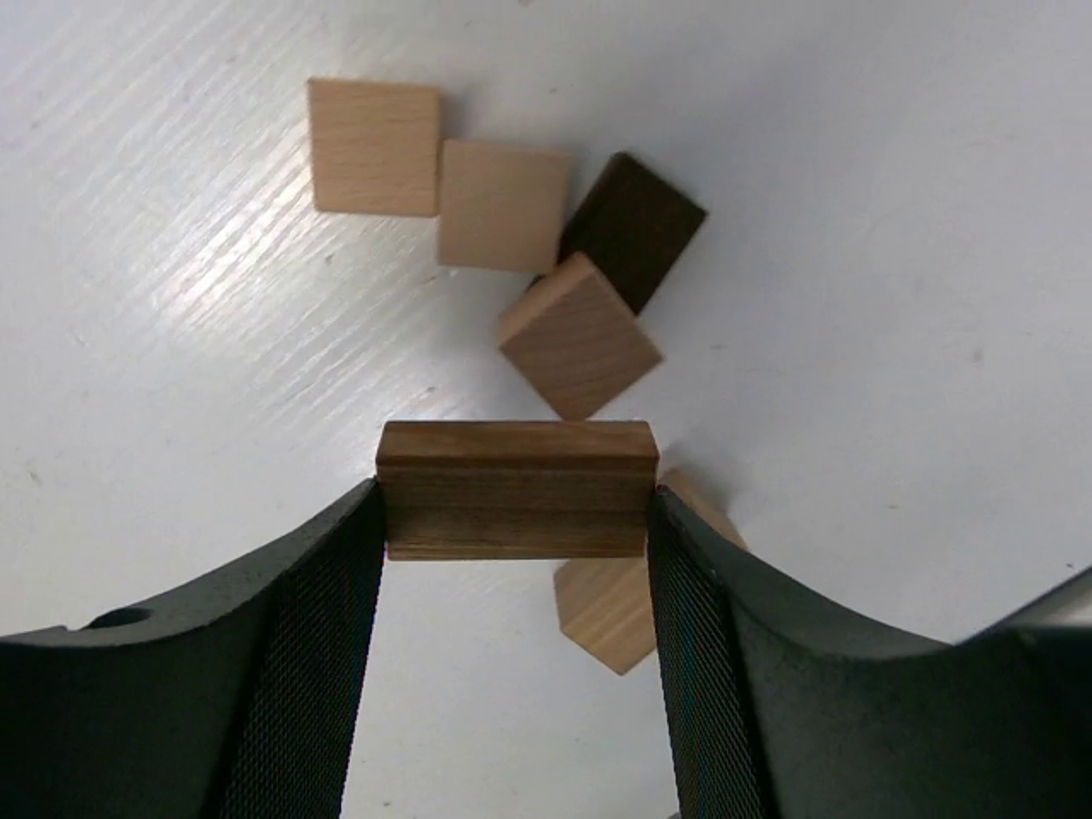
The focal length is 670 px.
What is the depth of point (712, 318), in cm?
20.7
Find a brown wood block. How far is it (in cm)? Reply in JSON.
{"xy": [372, 128], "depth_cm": 15.4}
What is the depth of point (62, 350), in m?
0.196
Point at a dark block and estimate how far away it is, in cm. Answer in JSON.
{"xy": [635, 222], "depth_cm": 18.1}
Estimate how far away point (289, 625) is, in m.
0.088
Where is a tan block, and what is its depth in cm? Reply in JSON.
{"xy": [502, 195], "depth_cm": 16.2}
